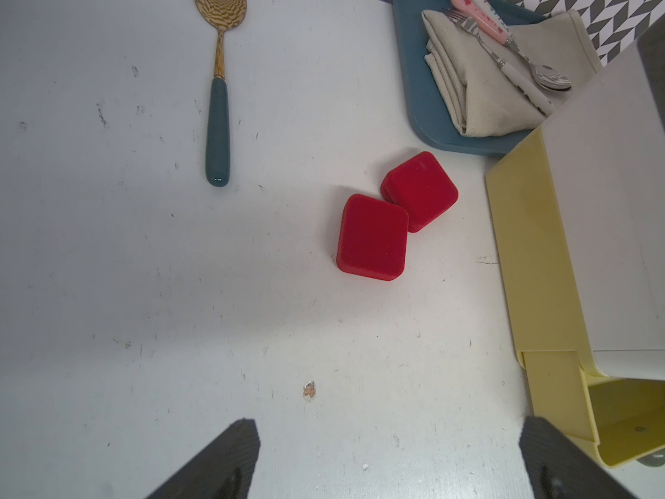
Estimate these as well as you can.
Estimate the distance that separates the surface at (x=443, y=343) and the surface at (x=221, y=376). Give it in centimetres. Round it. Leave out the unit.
18
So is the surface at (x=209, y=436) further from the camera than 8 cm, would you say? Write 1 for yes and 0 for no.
1
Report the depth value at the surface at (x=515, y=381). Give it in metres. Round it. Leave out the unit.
0.24
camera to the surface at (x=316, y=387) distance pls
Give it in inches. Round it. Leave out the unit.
8
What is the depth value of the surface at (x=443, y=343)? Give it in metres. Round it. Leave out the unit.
0.24
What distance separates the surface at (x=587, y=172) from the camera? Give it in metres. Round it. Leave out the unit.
0.19
